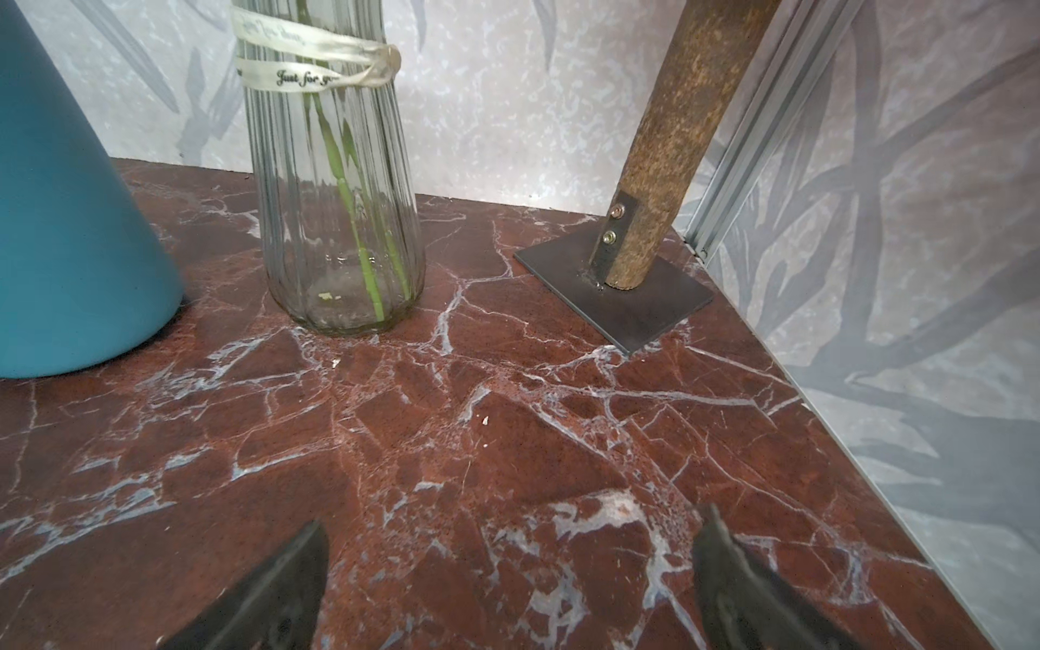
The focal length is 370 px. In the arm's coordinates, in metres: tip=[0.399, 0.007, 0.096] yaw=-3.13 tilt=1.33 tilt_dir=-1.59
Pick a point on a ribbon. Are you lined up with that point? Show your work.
Ribbon: pixel (316, 76)
Spot straight below the gripper: (481, 630)
Gap right in the image ≈ -0.095 m
Gap up in the image ≈ 0.148 m
Image right, in the arm's axes = (cos(yaw), sin(yaw)) = (cos(-3.13), sin(-3.13)) = (-1.000, -0.012)
Image up, in the arm's axes = (-sin(yaw), cos(yaw)) = (0.012, -1.000)
Move = gap right × image right + gap up × image up = -0.095 × (-1.000, -0.012) + 0.148 × (0.012, -1.000) = (0.097, -0.147) m
Goal = tip + move = (0.399, 0.007) + (0.097, -0.147) = (0.496, -0.140) m
Length of the move = √(0.097² + (-0.147)²) = 0.176 m
Lined up (within 0.02 m)? 0.176 ≥ 0.02, so no
